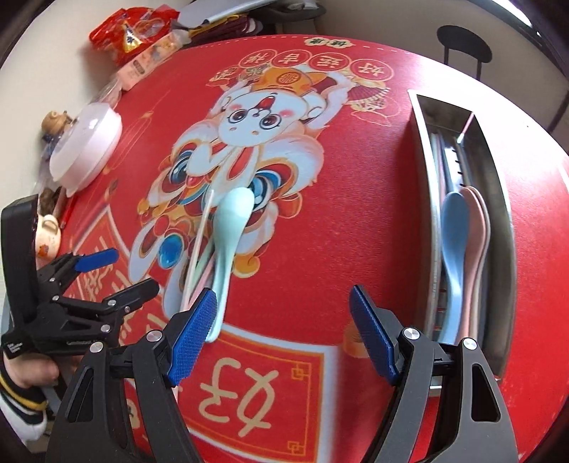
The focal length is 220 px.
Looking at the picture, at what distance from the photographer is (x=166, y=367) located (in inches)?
2.44

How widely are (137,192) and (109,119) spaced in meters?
0.219

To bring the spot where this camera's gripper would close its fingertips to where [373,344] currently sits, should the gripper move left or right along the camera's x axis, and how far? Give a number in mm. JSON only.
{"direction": "right", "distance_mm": 39}

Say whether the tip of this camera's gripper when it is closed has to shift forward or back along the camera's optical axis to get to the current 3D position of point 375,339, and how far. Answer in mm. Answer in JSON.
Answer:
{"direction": "back", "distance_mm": 50}

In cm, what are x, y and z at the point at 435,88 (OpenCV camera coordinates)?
(24.3, -23.2, 21.9)

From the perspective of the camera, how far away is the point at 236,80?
0.305m

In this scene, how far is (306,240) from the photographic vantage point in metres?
0.189

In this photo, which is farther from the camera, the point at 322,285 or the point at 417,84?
the point at 417,84

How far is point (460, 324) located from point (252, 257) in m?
0.188

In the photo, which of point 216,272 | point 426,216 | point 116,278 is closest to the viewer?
point 426,216

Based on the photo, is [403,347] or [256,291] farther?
[256,291]

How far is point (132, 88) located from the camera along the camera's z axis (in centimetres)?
46.8

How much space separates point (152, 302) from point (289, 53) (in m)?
0.459

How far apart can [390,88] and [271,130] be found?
0.615 feet

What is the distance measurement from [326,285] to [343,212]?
0.066 m

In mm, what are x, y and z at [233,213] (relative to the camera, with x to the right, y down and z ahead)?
(-42, -21, 192)

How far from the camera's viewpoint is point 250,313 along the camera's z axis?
0.178 metres

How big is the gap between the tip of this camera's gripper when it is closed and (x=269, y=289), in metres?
0.054

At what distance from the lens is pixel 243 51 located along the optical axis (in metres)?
0.353

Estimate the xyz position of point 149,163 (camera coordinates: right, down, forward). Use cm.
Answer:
(-19.8, -11.1, 27.8)

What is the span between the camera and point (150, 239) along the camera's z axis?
229mm

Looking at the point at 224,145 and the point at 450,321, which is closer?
the point at 450,321

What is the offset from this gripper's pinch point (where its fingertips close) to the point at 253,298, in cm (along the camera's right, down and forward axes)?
(-2.4, 1.6, 5.3)

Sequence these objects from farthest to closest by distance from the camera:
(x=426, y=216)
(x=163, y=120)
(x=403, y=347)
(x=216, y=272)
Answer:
(x=163, y=120) > (x=216, y=272) > (x=426, y=216) > (x=403, y=347)

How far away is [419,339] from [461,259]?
0.382 ft

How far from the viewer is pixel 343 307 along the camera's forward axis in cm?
16.4

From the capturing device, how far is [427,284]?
0.422 ft
